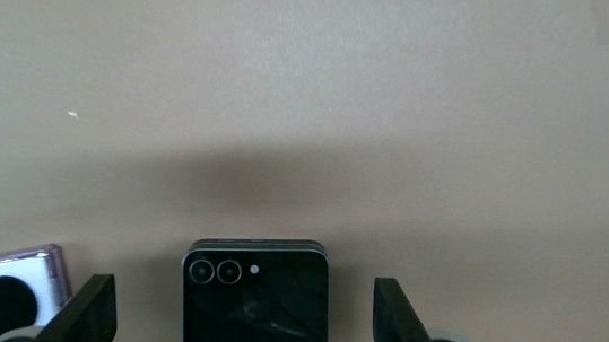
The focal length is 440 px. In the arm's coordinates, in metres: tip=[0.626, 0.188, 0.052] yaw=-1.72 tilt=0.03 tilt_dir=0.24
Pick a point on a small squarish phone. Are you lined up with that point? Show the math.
Small squarish phone: at (253, 294)
Spot straight below the gripper: (253, 243)
Error right in the image ≈ -0.001 m
Error up in the image ≈ -0.023 m
Image right, in the arm's axes = (cos(yaw), sin(yaw)) = (cos(-1.72), sin(-1.72)) = (-0.149, -0.989)
Image up, in the arm's axes = (-sin(yaw), cos(yaw)) = (0.989, -0.149)
Move = error right · image right + error up · image up = -0.001 · (-0.149, -0.989) + (-0.023) · (0.989, -0.149) = (-0.023, 0.004) m
New position = tip + move = (0.626, 0.188) + (-0.023, 0.004) = (0.603, 0.192) m
Distance to move = √((-0.023)² + 0.004²) = 0.023 m
Lined up (within 0.02 m)? 0.023 ≥ 0.02, so no
